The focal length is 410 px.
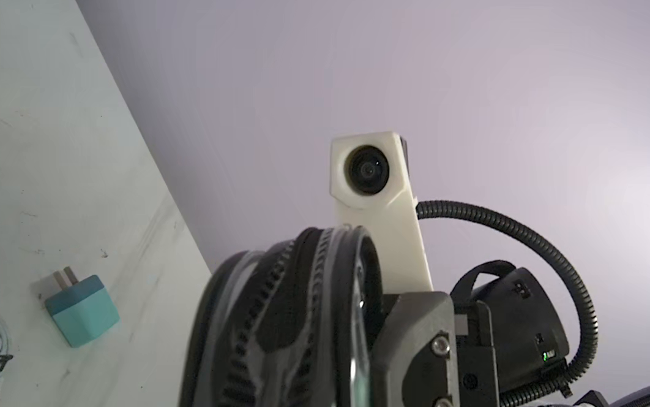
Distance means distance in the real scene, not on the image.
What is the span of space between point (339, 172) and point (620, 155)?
0.636 meters

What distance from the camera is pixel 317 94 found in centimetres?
67.7

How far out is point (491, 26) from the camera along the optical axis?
0.631 m

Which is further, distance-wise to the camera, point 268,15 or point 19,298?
point 268,15

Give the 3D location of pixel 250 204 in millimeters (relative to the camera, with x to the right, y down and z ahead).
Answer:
(-122, 2, 709)

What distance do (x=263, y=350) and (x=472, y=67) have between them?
0.658 metres

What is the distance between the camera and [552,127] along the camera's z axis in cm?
63.4

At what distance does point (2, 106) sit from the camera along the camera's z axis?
0.427 meters

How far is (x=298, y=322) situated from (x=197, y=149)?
2.206 feet

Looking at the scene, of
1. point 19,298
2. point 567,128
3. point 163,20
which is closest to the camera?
point 19,298

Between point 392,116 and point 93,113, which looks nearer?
point 93,113

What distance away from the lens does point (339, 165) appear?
0.647ft

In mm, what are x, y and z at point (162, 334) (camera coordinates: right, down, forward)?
(-182, 141, 487)

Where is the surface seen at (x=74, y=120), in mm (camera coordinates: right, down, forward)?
(-290, -90, 518)

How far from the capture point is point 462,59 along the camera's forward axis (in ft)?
2.107

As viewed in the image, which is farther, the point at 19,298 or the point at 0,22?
the point at 0,22

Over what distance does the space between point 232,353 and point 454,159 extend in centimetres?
63.4

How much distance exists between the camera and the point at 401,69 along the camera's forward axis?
656 millimetres

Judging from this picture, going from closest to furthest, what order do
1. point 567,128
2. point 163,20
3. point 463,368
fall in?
point 463,368
point 567,128
point 163,20

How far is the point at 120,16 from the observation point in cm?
70.5

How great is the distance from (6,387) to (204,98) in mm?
482

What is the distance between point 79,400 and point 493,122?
2.024 feet

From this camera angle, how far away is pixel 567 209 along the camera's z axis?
0.643 metres
